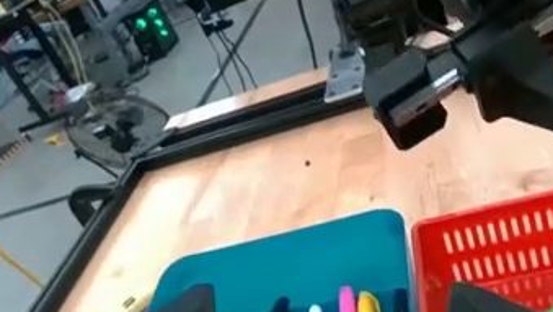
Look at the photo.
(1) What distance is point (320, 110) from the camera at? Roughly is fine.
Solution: around 0.7 meters
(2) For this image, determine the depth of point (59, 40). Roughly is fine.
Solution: around 4.1 meters
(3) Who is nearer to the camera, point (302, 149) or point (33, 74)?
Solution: point (302, 149)
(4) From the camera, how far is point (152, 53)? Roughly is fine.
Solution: around 4.6 meters
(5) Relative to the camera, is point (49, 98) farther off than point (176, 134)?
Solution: yes
